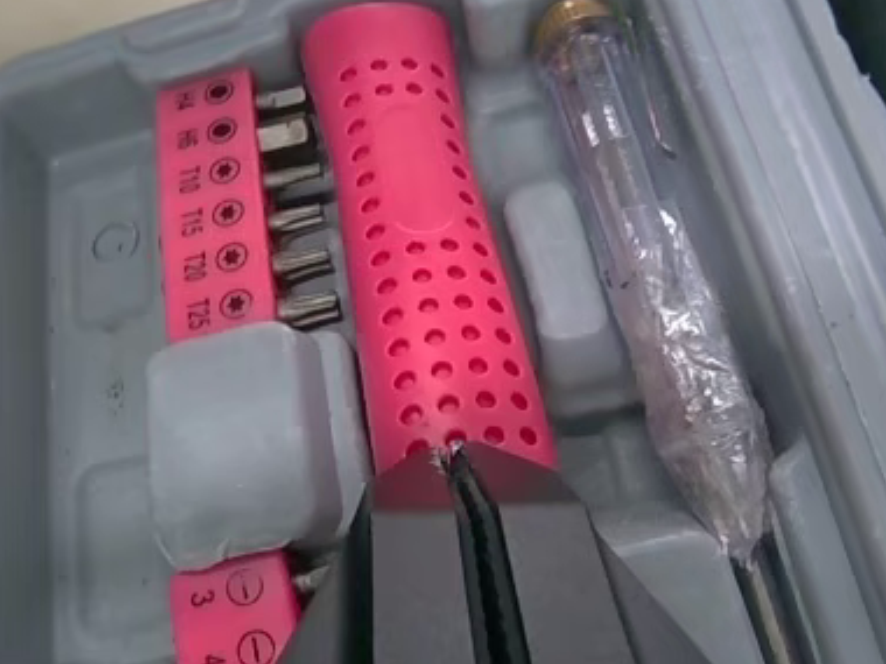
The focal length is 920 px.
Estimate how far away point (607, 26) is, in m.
0.14
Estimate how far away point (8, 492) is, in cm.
12.9
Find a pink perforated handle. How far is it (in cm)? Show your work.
Pixel: (416, 227)
Edges: (347, 253), (491, 228)
Span in pixels = sqrt((491 - 347)^2 + (253 - 228)^2) = 146 px
Physical span ≈ 2.0 cm
Distance = focal length * physical span / span in pixels = 920 * 2.0 / 146 = 12.6 cm
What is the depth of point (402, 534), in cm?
7.5
